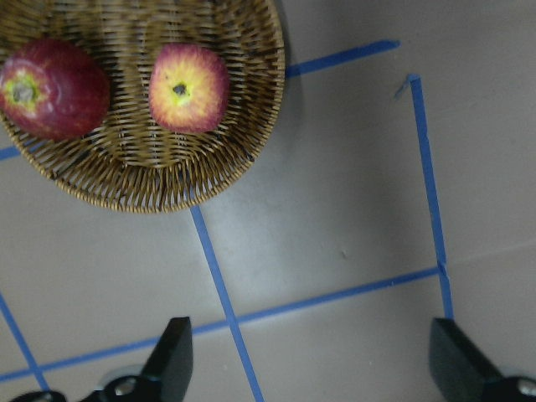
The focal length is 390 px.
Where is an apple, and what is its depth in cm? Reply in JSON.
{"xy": [54, 88], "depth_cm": 28.4}
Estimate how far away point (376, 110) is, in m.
0.371
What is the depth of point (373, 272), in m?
0.419
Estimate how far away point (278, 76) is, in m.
0.326
